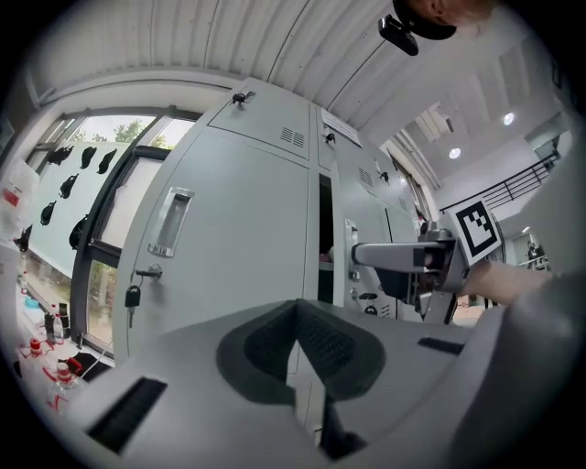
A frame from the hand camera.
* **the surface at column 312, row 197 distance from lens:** 291 mm
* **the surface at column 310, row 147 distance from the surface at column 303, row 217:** 232 mm
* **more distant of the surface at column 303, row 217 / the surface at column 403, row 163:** the surface at column 403, row 163
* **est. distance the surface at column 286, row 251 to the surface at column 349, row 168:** 356 mm
